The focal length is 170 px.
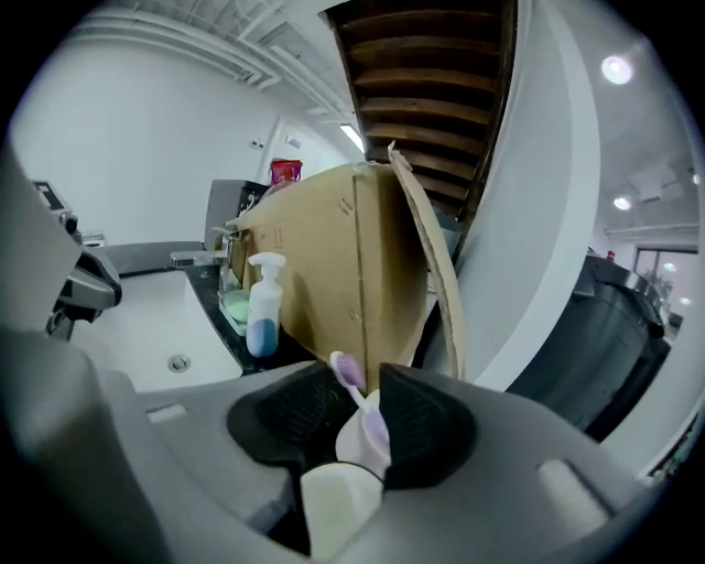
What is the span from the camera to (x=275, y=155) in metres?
1.89

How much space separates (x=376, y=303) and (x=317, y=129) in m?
3.23

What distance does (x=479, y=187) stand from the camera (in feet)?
4.65

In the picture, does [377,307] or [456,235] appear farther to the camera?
[456,235]

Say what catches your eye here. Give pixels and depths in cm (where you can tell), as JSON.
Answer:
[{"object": "pale pink cup", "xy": [362, 442]}, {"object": "purple toothbrush", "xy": [350, 379], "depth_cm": 10.3}]

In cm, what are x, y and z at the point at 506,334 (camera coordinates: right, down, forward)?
(36.7, 12.7, 31.2)

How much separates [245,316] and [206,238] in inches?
36.20

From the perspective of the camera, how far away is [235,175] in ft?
5.26

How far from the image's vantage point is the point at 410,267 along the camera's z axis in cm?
23.7

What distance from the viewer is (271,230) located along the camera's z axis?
25.3 cm

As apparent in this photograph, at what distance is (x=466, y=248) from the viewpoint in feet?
4.74

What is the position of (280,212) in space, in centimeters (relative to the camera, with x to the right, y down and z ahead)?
(-11.1, -10.4, 22.6)

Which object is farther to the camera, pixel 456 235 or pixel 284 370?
pixel 456 235

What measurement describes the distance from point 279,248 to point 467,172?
178.0 cm

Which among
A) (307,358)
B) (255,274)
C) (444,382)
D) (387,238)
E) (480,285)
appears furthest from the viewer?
(480,285)

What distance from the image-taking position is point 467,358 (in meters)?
0.46

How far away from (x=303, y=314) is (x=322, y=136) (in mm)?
3238

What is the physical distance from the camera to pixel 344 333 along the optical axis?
0.22 metres
